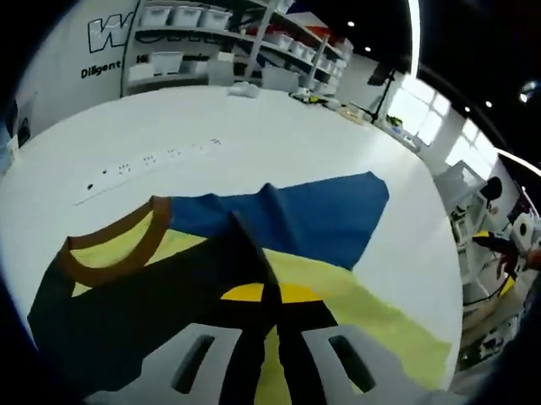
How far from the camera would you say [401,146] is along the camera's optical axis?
3.750 ft

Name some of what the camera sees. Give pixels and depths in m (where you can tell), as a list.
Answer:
- blue sleeve (321,215): 0.229 m
- white table (254,126): 0.406 m
- garment (279,228): 0.189 m
- brown collar (118,245)

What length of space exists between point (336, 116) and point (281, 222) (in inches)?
38.74

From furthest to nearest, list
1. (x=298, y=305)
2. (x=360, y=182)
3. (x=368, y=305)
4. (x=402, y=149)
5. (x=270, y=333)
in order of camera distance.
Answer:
(x=402, y=149) > (x=360, y=182) > (x=368, y=305) > (x=270, y=333) > (x=298, y=305)

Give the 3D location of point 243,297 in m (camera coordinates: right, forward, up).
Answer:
(-0.016, 0.081, -0.048)

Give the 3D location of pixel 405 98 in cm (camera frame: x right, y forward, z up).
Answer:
(382.4, 351.8, 303.6)

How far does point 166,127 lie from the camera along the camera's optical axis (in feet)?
0.996

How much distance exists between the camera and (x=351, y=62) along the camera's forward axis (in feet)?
11.916

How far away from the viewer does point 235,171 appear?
251mm

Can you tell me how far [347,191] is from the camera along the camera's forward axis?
0.961 feet

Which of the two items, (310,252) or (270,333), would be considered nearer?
(270,333)

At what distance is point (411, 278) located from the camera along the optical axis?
18.8 cm

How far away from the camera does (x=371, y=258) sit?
200 mm

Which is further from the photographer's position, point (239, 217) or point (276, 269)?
point (239, 217)

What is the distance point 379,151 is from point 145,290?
818mm

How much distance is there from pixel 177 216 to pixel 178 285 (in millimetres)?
74

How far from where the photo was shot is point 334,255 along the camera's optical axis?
0.184 m

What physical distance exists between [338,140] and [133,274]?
594mm
